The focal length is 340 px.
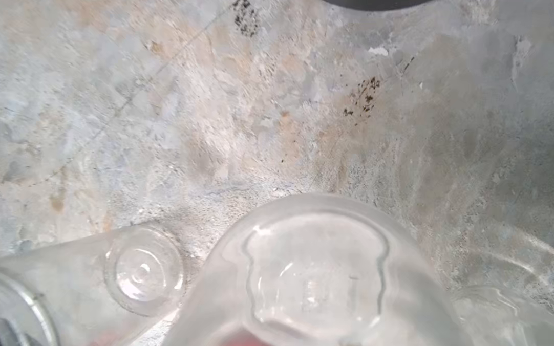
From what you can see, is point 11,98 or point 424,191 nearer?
point 424,191

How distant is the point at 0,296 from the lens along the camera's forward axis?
0.443 feet

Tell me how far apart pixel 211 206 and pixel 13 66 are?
165mm

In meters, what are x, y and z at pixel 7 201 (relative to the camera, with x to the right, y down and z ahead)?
(-0.193, 0.022, 0.271)

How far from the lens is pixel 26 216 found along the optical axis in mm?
268

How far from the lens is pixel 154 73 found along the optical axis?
0.800 ft

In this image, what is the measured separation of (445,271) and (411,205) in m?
0.045

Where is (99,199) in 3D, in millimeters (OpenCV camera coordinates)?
(-123, 19, 255)

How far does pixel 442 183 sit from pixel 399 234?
3.9cm

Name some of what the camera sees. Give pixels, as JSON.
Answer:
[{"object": "wide jar", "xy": [317, 337]}]

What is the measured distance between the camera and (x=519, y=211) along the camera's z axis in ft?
0.638

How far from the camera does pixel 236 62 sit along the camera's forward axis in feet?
0.759

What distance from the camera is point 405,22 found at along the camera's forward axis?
0.209 metres

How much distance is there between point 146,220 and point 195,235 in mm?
37

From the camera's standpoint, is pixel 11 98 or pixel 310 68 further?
pixel 11 98

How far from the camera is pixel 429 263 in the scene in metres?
0.206

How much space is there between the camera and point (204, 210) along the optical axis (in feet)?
0.781
